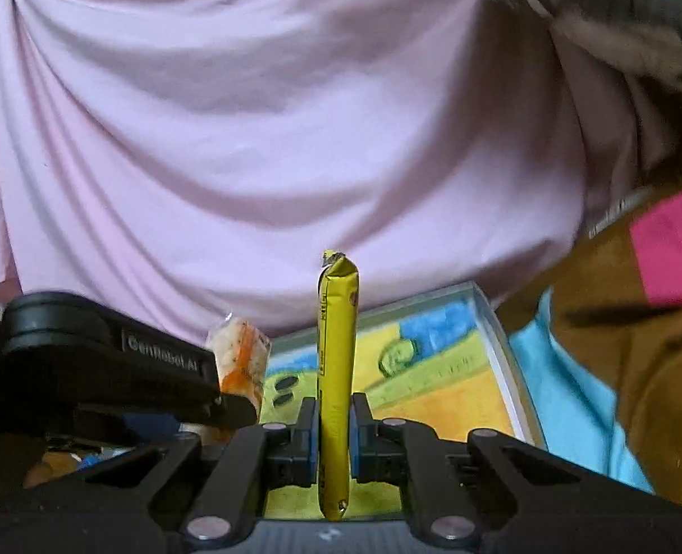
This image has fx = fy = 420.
Can you tell how far the point at x=371, y=114 is from the camera in cm? -> 40.3
How far from the camera would you say the point at x=586, y=174 is in cm? -> 34.6
The point at x=404, y=288 is less than 20 cm from camera, true? -> no
Please report the distance between the lens and the point at x=217, y=7. I need it in cm. -> 44.6
Would you say the point at x=377, y=19 lies more than 30 cm from where the camera is? -> yes
depth from camera for the point at x=294, y=476
I need it in cm. -> 8.4
